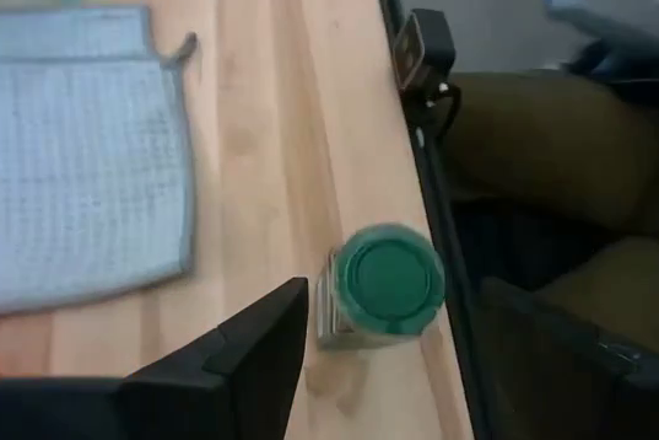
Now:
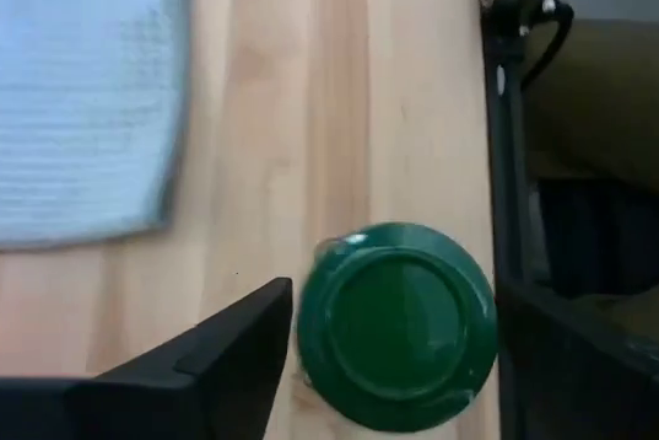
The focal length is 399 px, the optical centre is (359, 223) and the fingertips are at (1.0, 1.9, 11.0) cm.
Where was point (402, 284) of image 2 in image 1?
[388, 258]
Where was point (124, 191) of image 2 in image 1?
[154, 247]
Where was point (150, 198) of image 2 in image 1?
[178, 250]
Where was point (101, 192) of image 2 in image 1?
[134, 251]
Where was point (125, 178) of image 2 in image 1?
[153, 238]
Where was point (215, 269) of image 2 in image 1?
[231, 296]
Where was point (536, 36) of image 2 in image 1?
[440, 106]
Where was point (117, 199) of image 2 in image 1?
[149, 255]
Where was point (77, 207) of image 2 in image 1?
[118, 263]
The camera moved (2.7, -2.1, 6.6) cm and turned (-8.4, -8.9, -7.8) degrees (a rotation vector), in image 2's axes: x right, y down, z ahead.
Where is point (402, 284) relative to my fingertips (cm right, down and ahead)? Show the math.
Same point in image 1: (388, 258)
Lens distortion: small
With the camera's turn undone = (388, 258) rotated by (8.4, 8.9, 7.8) degrees = (450, 208)
Parallax in y = 208 - 284 = -76 px
Pixels from centre = 208 - 223 = -15 px
Depth = (focal length · move down - pixels from centre · move ahead) / parallax = (399 · (-2.1) - (-15) · 6.6) / (-76) = (-837.9 - (-99)) / (-76) = -738.9 / (-76) = 9.7 cm
Right of the camera = (x - centre x) · depth / focal length = (402 - 359) · 9.7 / 399 = 1.0 cm
Down from the camera = (y - centre y) · depth / focal length = (284 - 223) · 9.7 / 399 = 1.5 cm
From the fingertips = (right, down, depth) - fingertips = (1.0, 1.5, 9.7) - (1.0, 1.9, 11.0) = (0.0, -0.4, -1.3) cm
Between the fingers? yes
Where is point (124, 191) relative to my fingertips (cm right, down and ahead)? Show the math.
Same point in image 1: (154, 247)
Lens distortion: small
With the camera's turn undone = (154, 247) rotated by (8.4, 8.9, 7.8) degrees = (229, 166)
Parallax in x = 229 - 124 = 105 px
Pixels from centre = 229 - 359 = -130 px
Depth = (focal length · move right - pixels from centre · move ahead) / parallax = (399 · 2.7 - (-130) · 6.6) / 105 = (1077.3 - (-858)) / 105 = 1935.3 / 105 = 18.4 cm
Right of the camera = (x - centre x) · depth / focal length = (124 - 359) · 18.4 / 399 = -10.8 cm
Down from the camera = (y - centre y) · depth / focal length = (191 - 223) · 18.4 / 399 = -1.5 cm
From the fingertips = (right, down, depth) - fingertips = (-10.8, -1.5, 18.4) - (1.0, 1.9, 11.0) = (-11.8, -3.4, 7.4) cm
Between the fingers? no
